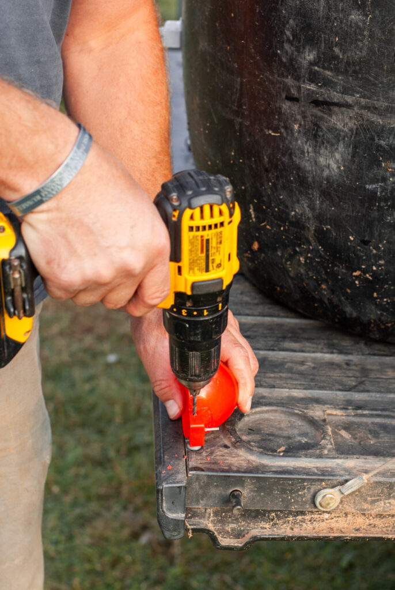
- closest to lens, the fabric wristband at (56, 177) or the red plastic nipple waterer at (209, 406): The fabric wristband
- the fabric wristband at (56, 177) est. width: 1.3 cm
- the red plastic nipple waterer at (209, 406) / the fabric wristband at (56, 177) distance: 27.2 cm
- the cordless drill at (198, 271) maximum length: 19.6 cm
